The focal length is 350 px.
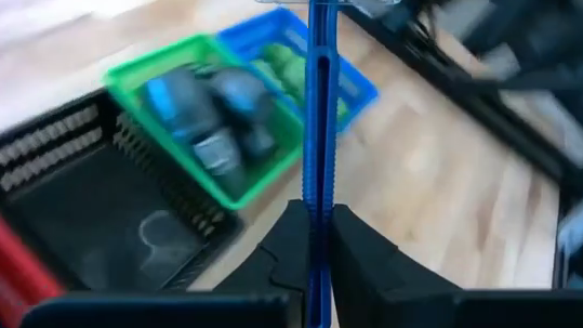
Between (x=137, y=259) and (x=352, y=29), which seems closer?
(x=137, y=259)

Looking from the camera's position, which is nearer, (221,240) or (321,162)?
(321,162)

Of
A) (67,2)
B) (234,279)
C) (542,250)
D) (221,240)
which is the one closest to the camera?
(234,279)

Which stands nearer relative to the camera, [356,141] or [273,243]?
[273,243]

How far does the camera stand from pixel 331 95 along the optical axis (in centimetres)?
9.9

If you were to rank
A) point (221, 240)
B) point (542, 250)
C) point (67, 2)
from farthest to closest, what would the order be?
1. point (542, 250)
2. point (67, 2)
3. point (221, 240)

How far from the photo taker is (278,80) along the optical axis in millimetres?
391

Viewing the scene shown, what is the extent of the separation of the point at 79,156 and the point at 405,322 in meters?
0.305

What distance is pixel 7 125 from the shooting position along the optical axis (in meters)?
0.278

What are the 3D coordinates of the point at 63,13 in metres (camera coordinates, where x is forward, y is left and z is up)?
(0.354, 0.239, 0.157)

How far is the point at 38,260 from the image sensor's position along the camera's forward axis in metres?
0.208

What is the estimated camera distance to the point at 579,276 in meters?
0.473

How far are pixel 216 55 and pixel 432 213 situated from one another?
304 mm

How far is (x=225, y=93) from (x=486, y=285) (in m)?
0.354

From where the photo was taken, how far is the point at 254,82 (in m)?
0.283

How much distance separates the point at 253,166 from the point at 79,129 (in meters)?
0.142

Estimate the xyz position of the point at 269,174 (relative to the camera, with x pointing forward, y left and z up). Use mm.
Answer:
(284, 18, -9)

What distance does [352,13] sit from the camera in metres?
0.565

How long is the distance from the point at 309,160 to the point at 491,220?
0.447 metres

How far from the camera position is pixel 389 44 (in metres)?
0.564

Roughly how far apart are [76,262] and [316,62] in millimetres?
242

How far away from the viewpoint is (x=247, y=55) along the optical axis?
1.306 feet

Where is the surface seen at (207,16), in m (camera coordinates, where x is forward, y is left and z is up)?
(0.440, 0.108, 0.188)
